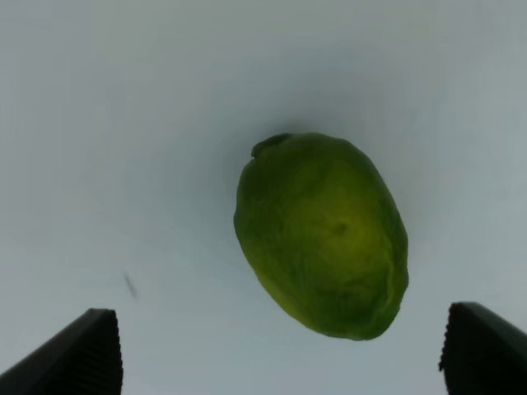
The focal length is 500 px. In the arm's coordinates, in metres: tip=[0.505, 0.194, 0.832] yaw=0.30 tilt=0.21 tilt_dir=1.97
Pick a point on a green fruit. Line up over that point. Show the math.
Green fruit: pixel (319, 226)
Where the gripper would land: (280, 261)
Offset right in the picture ≈ 0.013 m
Offset up in the picture ≈ 0.013 m
Picture right, in the arm's axes = (cos(yaw), sin(yaw)) = (cos(0.30), sin(0.30)) = (0.955, 0.296)
Picture up, in the arm's axes = (-sin(yaw), cos(yaw)) = (-0.296, 0.955)
Move = offset right × picture right + offset up × picture up = 0.013 × (0.955, 0.296) + 0.013 × (-0.296, 0.955) = (0.009, 0.016) m
Goal = tip + move = (0.505, 0.194) + (0.009, 0.016) = (0.514, 0.210) m
Distance to move = √(0.009² + 0.016²) = 0.018 m
Lined up to begin with (within 0.02 m)? 0.018 < 0.02, so yes
